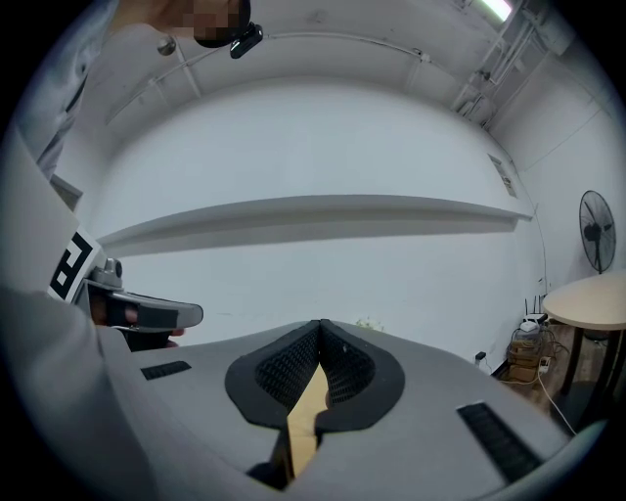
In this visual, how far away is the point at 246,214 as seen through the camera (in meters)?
0.691

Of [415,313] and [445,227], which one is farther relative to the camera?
[445,227]

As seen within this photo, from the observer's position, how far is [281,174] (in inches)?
23.37

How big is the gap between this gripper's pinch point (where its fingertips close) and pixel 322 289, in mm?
576

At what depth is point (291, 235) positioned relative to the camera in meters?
0.716

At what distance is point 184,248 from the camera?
67.5cm

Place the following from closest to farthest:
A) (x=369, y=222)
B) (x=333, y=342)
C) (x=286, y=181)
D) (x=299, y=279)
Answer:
(x=333, y=342) → (x=286, y=181) → (x=299, y=279) → (x=369, y=222)

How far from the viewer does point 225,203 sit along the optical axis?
559 mm

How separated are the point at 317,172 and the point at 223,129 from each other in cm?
62.9

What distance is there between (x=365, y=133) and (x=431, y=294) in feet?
3.213

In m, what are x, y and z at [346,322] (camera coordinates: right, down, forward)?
(0.146, 0.342, 0.632)

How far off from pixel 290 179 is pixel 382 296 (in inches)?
27.24

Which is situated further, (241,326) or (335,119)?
(335,119)

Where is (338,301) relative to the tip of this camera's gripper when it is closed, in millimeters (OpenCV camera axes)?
(117, 195, 548)

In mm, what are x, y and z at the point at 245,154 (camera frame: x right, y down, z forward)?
(-336, -451, 599)

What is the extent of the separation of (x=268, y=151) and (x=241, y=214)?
0.336 meters

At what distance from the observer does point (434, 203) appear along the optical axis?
0.672 m

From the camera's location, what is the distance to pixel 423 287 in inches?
26.88

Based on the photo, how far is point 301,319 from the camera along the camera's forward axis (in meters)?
0.630

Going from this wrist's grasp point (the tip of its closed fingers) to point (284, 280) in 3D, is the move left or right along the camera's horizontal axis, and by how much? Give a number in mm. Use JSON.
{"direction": "left", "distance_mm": 136}

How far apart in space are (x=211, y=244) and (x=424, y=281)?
1.157 metres

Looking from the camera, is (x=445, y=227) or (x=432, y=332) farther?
(x=445, y=227)

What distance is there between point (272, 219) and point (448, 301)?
3.625ft

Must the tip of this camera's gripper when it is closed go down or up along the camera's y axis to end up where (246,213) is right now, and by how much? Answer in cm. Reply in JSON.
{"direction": "up", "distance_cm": 22.3}

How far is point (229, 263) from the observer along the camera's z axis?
2.203ft

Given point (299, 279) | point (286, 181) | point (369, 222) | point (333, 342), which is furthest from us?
point (369, 222)

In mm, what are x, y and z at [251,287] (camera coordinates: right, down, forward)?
(-297, 183, 652)
